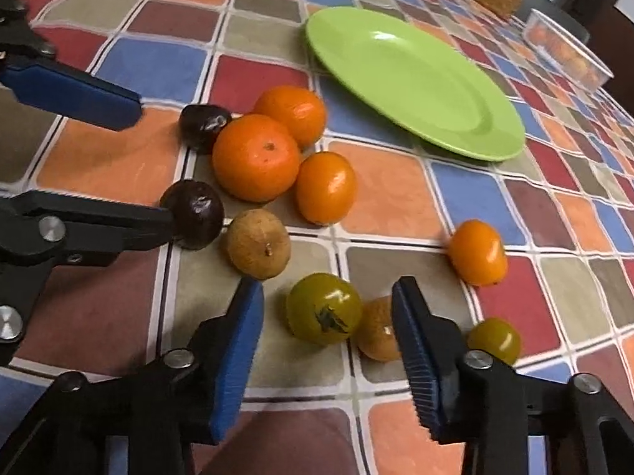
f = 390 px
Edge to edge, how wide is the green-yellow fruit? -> 3.0 cm
